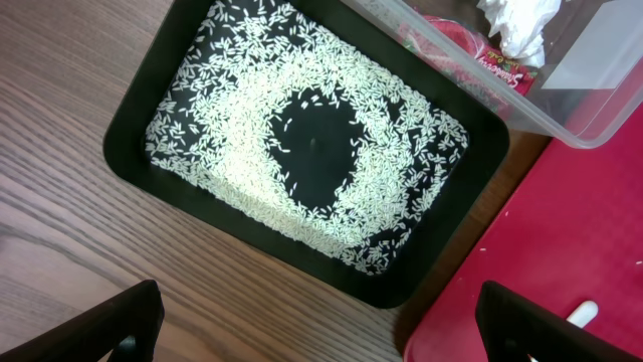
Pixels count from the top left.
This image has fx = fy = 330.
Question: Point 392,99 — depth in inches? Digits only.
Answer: 11.0

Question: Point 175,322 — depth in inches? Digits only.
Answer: 11.9

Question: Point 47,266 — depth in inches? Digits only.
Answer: 10.9

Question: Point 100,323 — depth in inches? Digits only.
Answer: 2.7

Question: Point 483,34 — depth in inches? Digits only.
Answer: 10.9

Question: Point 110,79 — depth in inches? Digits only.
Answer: 9.9

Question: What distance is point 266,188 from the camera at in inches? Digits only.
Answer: 11.2

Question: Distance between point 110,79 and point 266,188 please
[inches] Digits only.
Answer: 5.9

